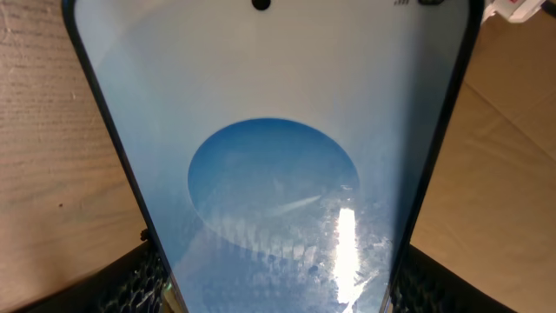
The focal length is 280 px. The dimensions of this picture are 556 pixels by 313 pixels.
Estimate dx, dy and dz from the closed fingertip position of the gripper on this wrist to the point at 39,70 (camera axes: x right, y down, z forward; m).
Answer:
(-0.092, -0.067, 0.013)

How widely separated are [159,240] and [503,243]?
0.885 metres

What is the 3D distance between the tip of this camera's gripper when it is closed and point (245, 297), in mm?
18

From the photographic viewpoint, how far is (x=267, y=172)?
78mm

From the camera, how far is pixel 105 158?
0.562 feet

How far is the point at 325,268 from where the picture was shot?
9.0 centimetres

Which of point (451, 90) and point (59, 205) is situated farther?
point (59, 205)

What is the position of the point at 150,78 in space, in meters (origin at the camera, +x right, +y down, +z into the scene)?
(-0.031, -0.019, 0.068)

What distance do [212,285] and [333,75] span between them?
0.077 metres

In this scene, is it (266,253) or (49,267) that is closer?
(266,253)

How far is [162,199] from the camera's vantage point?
82mm

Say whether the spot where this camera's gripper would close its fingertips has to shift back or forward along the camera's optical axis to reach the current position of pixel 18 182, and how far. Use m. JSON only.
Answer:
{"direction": "forward", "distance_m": 0.050}

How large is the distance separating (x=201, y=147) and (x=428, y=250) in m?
0.923

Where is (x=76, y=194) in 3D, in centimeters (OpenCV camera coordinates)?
(-13.2, 2.4, 18.1)

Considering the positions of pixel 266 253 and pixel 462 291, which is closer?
pixel 462 291

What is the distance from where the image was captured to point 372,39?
61 mm

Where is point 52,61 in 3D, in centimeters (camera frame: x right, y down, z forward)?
(-8.8, -3.7, 10.8)

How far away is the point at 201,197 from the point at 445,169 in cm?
83.4

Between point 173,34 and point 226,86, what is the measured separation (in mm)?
16

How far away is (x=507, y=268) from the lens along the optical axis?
27.89 inches

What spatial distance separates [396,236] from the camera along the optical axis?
0.082 meters

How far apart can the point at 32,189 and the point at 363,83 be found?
0.184 meters

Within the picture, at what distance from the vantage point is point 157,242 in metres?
0.088

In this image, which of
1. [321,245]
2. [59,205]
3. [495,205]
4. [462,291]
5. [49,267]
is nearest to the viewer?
[462,291]

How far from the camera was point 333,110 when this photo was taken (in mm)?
69

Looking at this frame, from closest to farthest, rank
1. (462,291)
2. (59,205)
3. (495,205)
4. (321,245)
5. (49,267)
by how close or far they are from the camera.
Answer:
(462,291)
(321,245)
(59,205)
(49,267)
(495,205)

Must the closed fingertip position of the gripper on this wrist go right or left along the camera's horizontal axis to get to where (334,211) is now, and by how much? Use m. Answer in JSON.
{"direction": "right", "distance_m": 0.017}
